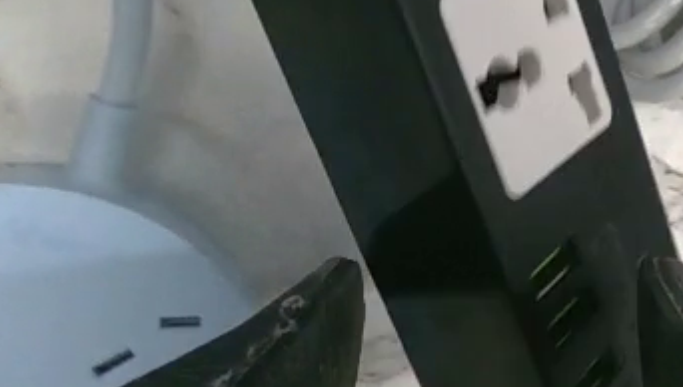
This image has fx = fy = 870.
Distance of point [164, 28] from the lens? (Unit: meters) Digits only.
0.222
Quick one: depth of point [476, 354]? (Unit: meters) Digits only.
0.151
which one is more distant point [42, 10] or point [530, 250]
point [42, 10]
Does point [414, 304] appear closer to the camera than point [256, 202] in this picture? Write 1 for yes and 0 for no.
1
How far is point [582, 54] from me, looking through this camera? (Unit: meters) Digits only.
0.146
